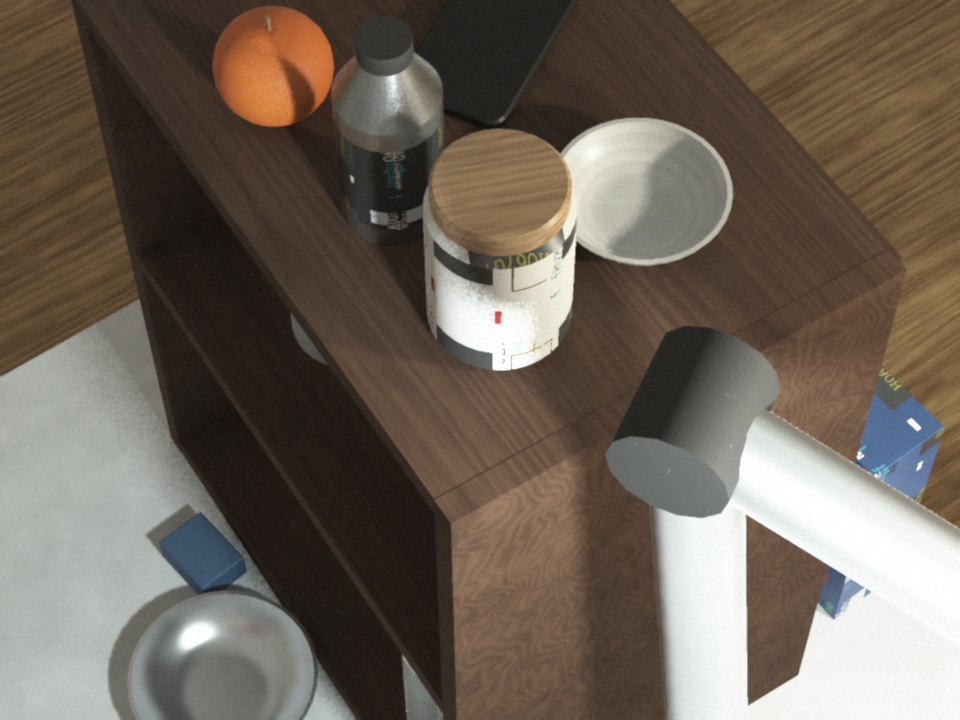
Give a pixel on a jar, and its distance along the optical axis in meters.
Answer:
(499,248), 1.131 meters

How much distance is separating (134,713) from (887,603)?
57.5cm

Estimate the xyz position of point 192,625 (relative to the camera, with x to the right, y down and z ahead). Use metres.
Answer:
(-0.217, 0.200, 1.710)

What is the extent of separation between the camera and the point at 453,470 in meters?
1.192

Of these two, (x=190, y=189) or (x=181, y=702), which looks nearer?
(x=190, y=189)

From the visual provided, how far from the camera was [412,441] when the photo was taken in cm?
120.2

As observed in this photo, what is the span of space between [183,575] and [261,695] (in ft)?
0.385

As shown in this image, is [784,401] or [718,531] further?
[784,401]

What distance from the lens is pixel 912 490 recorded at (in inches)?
63.88

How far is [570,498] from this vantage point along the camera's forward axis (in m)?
1.235

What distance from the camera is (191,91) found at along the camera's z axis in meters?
1.333

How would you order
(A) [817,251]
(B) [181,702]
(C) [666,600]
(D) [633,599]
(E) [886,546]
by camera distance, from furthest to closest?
(B) [181,702] → (D) [633,599] → (A) [817,251] → (C) [666,600] → (E) [886,546]

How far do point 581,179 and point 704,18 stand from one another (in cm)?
163.8

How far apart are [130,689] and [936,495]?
112.9 centimetres

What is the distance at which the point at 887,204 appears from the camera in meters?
2.713

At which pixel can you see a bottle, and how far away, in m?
(386, 133), 1.188 m

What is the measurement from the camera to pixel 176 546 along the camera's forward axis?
1.735 meters

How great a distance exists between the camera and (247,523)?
1.757 meters

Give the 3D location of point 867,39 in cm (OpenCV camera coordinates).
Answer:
(48.8, -40.4, 285.4)
